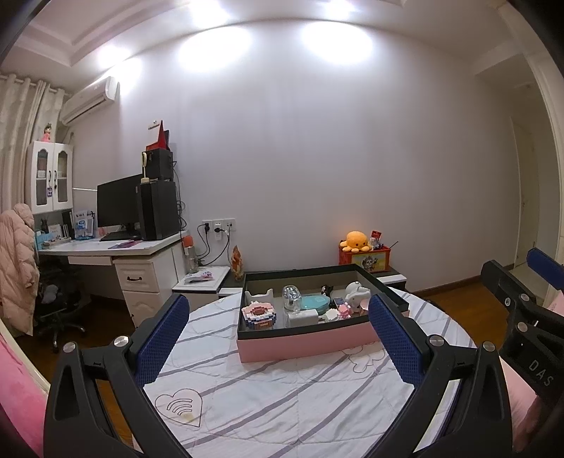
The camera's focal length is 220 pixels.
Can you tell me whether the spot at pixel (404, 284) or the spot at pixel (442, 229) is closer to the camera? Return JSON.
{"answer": "spot at pixel (404, 284)"}

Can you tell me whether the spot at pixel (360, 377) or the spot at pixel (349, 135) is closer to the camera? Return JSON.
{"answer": "spot at pixel (360, 377)"}

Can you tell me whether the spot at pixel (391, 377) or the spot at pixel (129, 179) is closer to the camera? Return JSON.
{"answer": "spot at pixel (391, 377)"}

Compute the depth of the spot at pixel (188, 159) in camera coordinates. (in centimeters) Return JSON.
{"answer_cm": 145}

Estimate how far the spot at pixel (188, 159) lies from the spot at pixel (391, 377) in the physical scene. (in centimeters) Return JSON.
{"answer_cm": 165}

